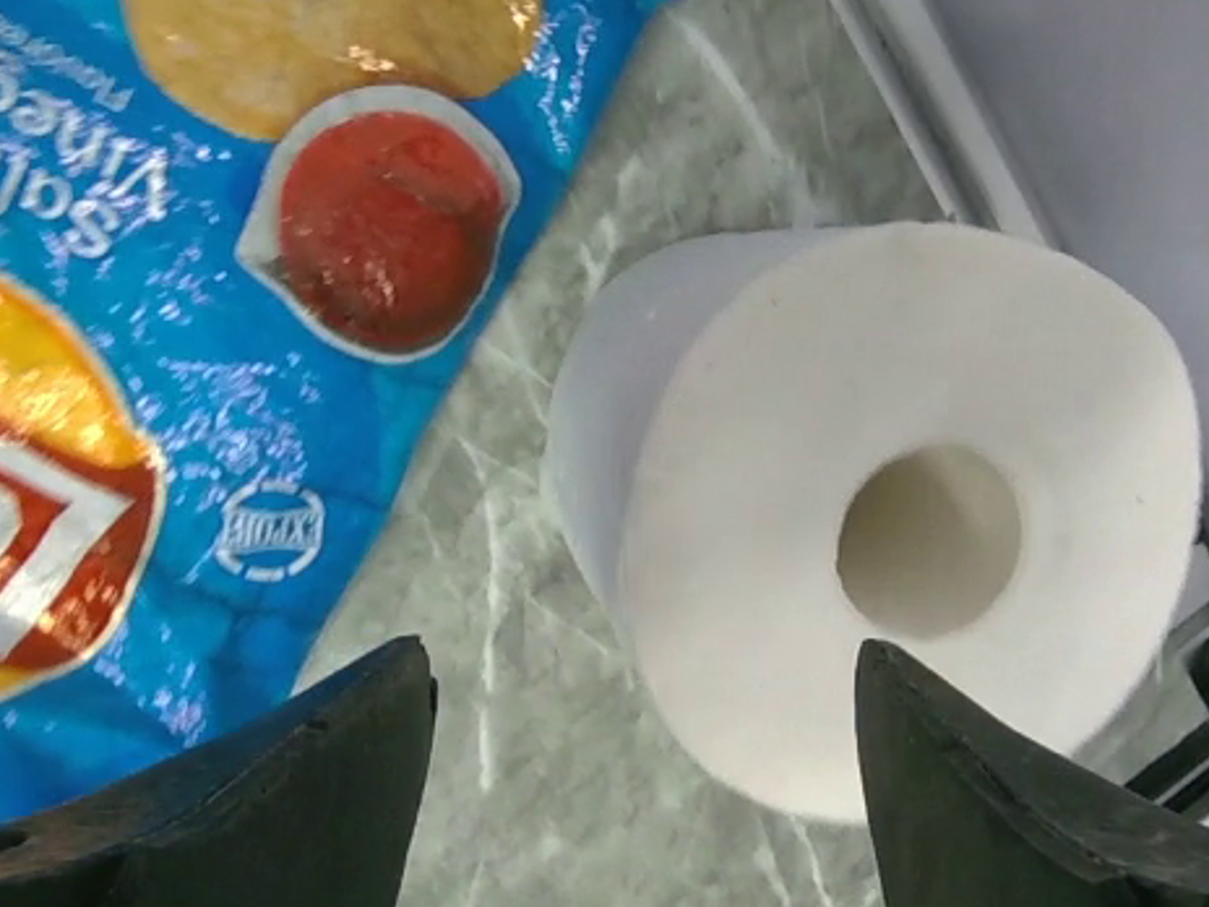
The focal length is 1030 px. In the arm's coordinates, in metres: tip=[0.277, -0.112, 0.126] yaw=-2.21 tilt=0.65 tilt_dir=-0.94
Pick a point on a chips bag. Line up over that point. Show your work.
Chips bag: at (61, 389)
Where the gripper would land: (617, 618)
Gap right in the image ≈ -0.104 m
Gap up in the image ≈ 0.032 m
Image right, in the arm's axes = (cos(yaw), sin(yaw)) = (cos(-2.21), sin(-2.21)) = (-0.597, -0.803)
Image up, in the arm's axes = (-sin(yaw), cos(yaw)) = (0.803, -0.597)
Move = gap right × image right + gap up × image up = -0.104 × (-0.597, -0.803) + 0.032 × (0.803, -0.597) = (0.088, 0.064) m
Target = tip + move = (0.277, -0.112) + (0.088, 0.064) = (0.365, -0.048) m
Distance to move = √(0.088² + 0.064²) = 0.109 m
Lined up before the move (within 0.02 m)? 0.109 ≥ 0.02, so no
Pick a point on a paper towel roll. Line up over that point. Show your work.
Paper towel roll: at (918, 519)
Where the gripper would land: (617, 618)
Gap right in the image ≈ 0.057 m
Gap up in the image ≈ 0.012 m
Image right, in the arm's axes = (cos(yaw), sin(yaw)) = (cos(-2.21), sin(-2.21)) = (-0.597, -0.803)
Image up, in the arm's axes = (-sin(yaw), cos(yaw)) = (0.803, -0.597)
Move = gap right × image right + gap up × image up = 0.057 × (-0.597, -0.803) + 0.012 × (0.803, -0.597) = (-0.024, -0.053) m
Target = tip + move = (0.277, -0.112) + (-0.024, -0.053) = (0.253, -0.165) m
Distance to move = √((-0.024)² + (-0.053)²) = 0.058 m
Lined up before the move (within 0.02 m)? 0.058 ≥ 0.02, so no
